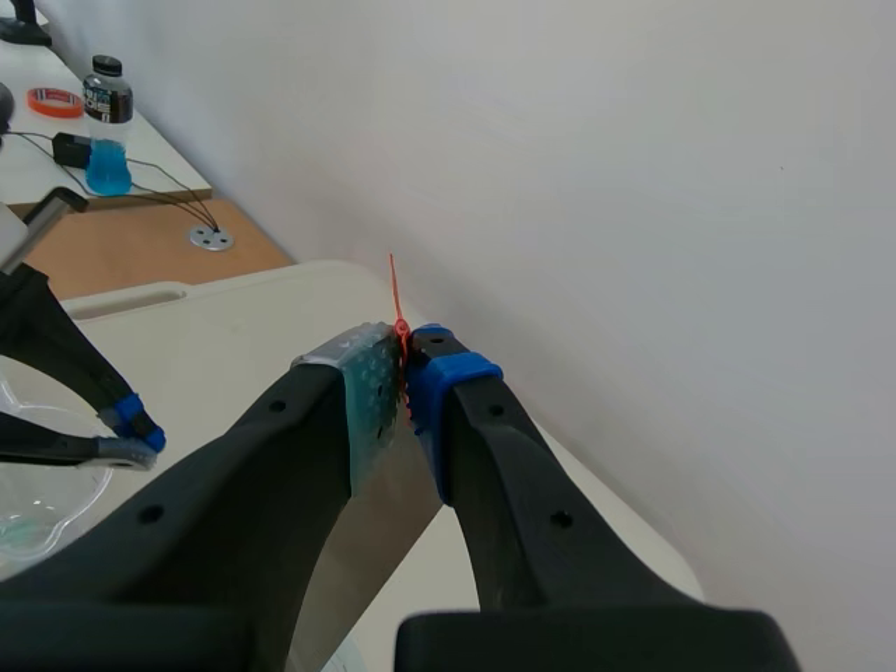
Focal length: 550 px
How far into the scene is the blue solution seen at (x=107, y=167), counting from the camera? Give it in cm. 92.7 centimeters
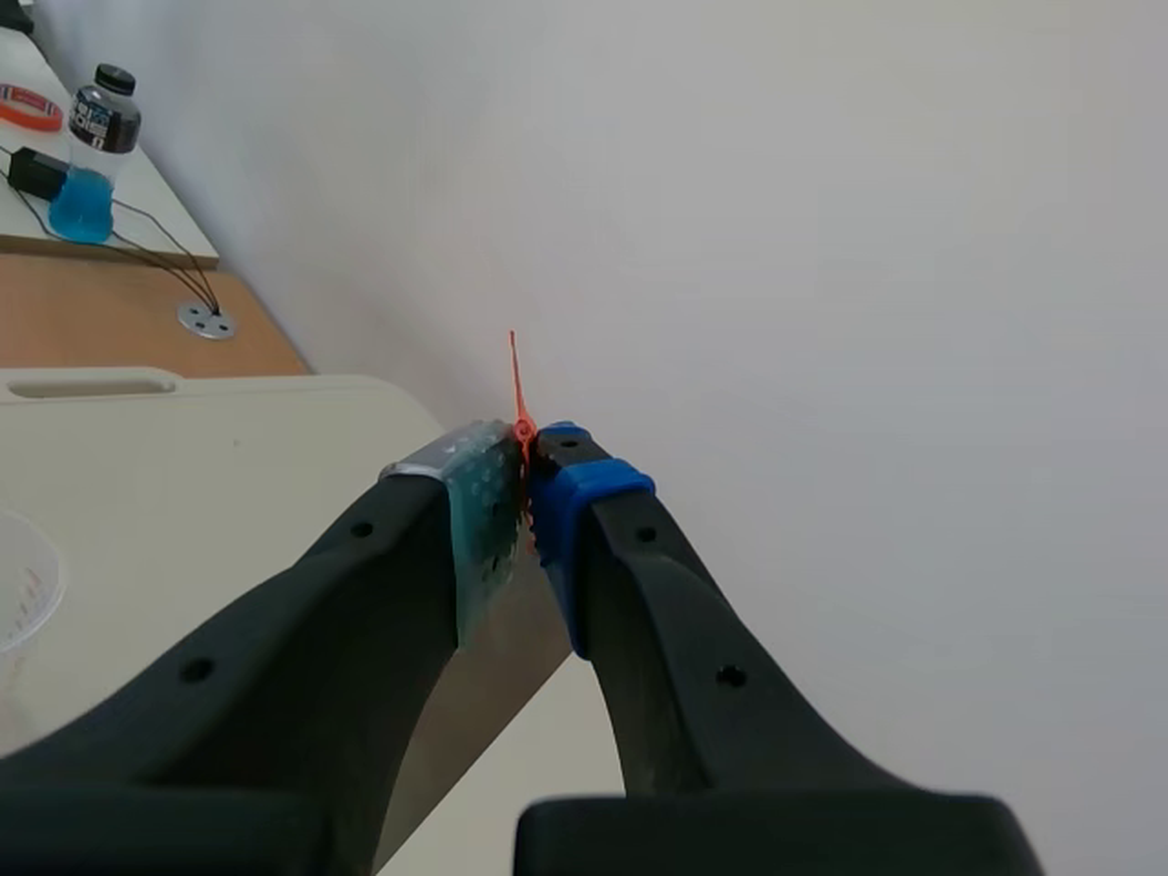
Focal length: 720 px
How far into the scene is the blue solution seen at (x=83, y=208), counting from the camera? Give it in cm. 90.8 centimeters
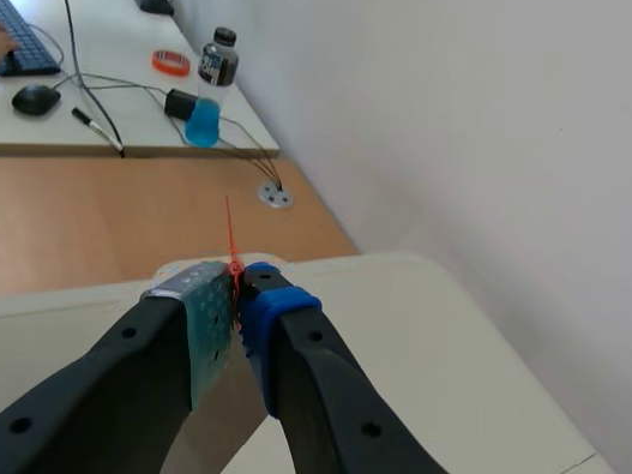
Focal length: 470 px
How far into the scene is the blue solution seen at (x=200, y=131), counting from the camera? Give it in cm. 93.8 centimeters
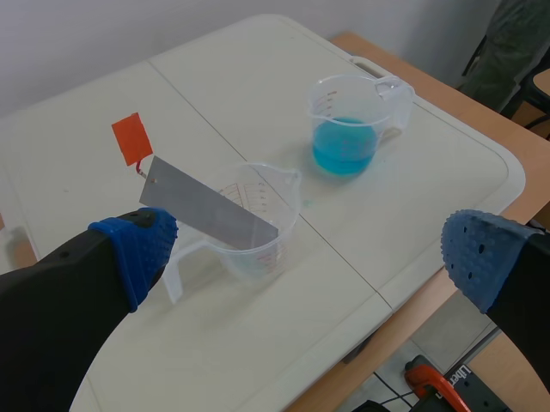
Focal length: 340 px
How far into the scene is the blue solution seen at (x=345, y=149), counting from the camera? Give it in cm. 37.5 centimeters
